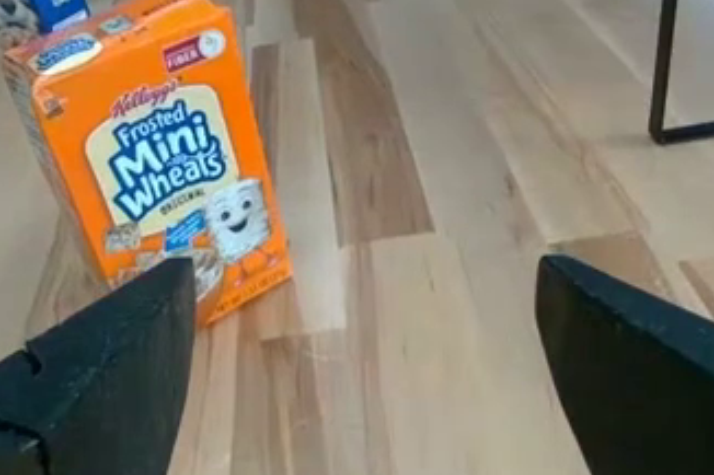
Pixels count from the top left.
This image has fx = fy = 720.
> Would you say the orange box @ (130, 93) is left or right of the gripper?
left
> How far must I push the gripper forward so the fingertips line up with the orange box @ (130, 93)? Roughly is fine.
~5 in
